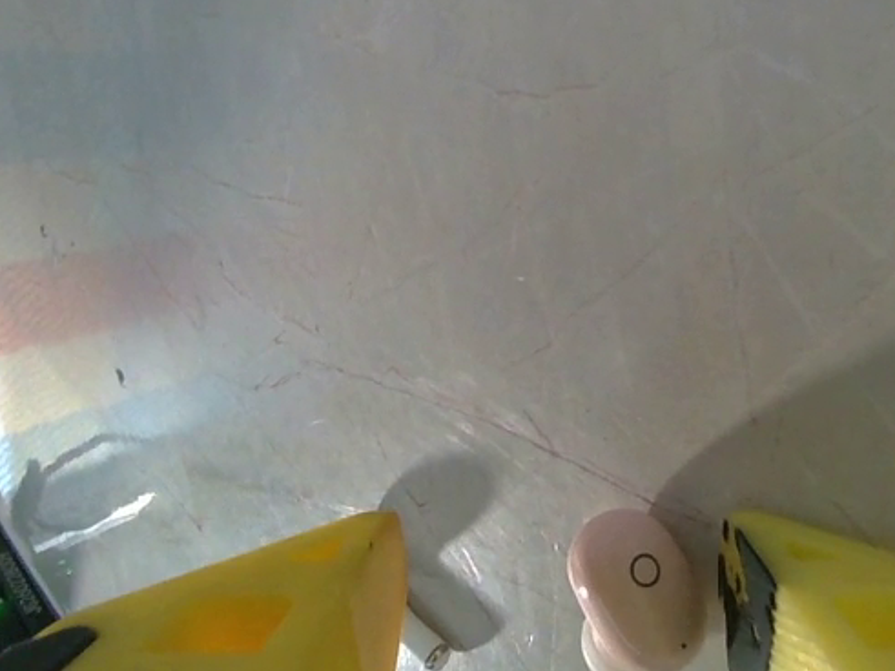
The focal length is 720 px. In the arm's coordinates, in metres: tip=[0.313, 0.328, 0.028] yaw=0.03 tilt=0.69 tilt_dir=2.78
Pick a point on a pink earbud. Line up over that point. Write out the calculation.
Pink earbud: pixel (635, 602)
Spot straight below the gripper: (583, 532)
Gap right in the image ~ 0.009 m
Gap up in the image ~ -0.006 m
Image right, in the arm's axes = (cos(yaw), sin(yaw)) = (cos(0.03), sin(0.03)) = (1.000, 0.030)
Image up, in the arm's axes = (-sin(yaw), cos(yaw)) = (-0.030, 1.000)
Move = gap right * image right + gap up * image up = 0.009 * (1.000, 0.030) + (-0.006) * (-0.030, 1.000) = (0.009, -0.006) m
Target = tip + move = (0.313, 0.328) + (0.009, -0.006) = (0.322, 0.322) m
Distance to move = sqrt(0.009**2 + (-0.006)**2) = 0.011 m
Already lined up (within 0.02 m)? 0.011 < 0.02, so yes
